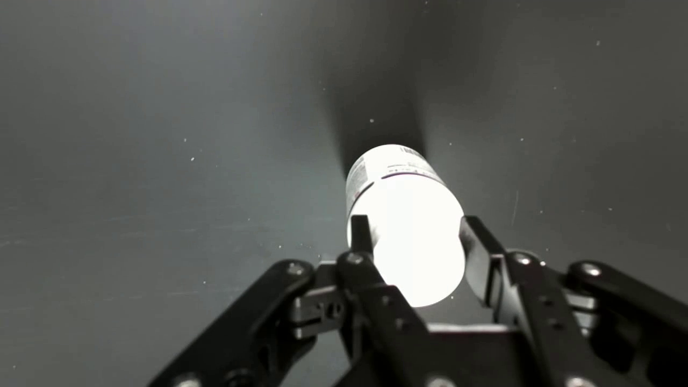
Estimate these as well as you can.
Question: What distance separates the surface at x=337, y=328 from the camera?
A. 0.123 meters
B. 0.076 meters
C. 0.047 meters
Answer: A.

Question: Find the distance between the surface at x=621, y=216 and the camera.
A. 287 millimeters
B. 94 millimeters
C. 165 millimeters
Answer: A.

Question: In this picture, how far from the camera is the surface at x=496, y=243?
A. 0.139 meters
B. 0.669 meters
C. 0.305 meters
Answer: A.

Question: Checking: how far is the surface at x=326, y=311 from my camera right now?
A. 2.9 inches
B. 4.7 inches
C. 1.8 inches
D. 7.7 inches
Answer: B.

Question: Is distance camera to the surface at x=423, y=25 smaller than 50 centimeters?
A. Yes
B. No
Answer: A.

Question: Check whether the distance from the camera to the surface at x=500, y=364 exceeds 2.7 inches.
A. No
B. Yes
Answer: B.

